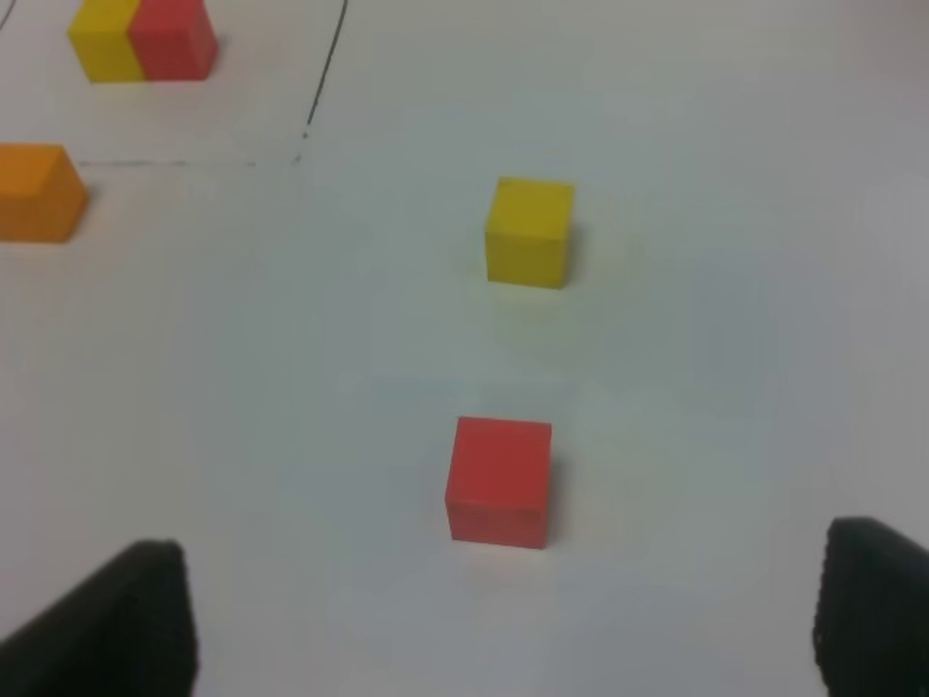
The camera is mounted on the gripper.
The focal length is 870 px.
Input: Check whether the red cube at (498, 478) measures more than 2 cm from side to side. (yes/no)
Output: yes
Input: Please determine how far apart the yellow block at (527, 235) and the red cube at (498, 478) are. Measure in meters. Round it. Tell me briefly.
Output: Straight-line distance, the yellow block at (527, 235) to the red cube at (498, 478): 0.14 m.
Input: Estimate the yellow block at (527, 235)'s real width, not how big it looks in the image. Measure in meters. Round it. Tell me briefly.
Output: Width-wise, the yellow block at (527, 235) comes in at 0.04 m.
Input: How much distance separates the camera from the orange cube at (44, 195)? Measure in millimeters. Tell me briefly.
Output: From the viewpoint of this photo, the orange cube at (44, 195) is 484 mm away.
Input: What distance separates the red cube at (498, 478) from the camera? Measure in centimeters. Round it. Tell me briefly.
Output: The red cube at (498, 478) sits 36 cm from the camera.
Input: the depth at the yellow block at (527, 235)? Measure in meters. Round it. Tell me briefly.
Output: The camera sees the yellow block at (527, 235) at a depth of 0.44 m.
